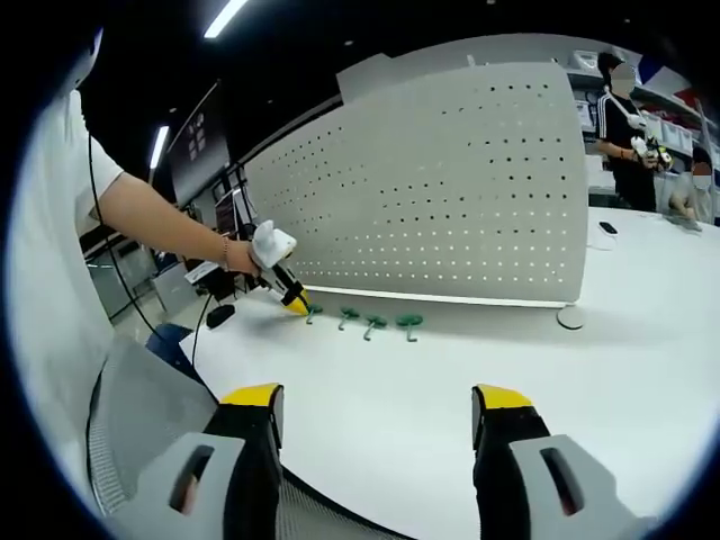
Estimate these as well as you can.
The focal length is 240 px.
Checking the spot at [479, 115] against the pegboard at [451, 192], the one with less depth is the spot at [479, 115].
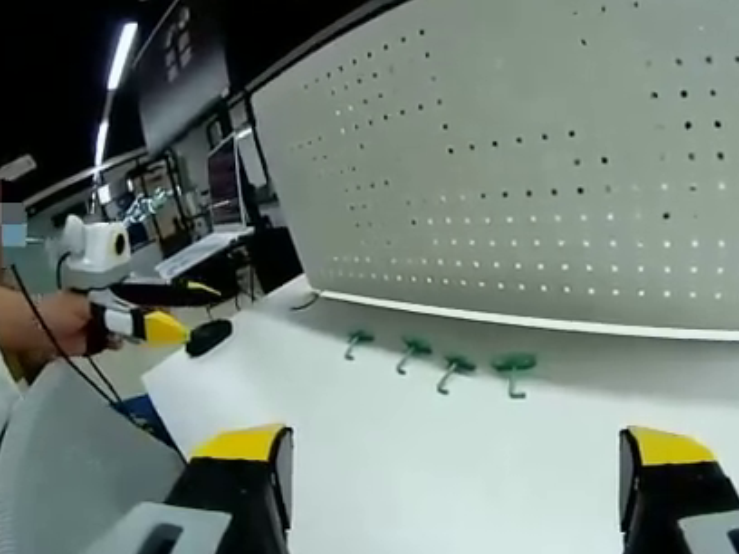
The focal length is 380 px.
Checking the hooks at [453, 370] against the plate at [573, 134], the one with less depth is the plate.
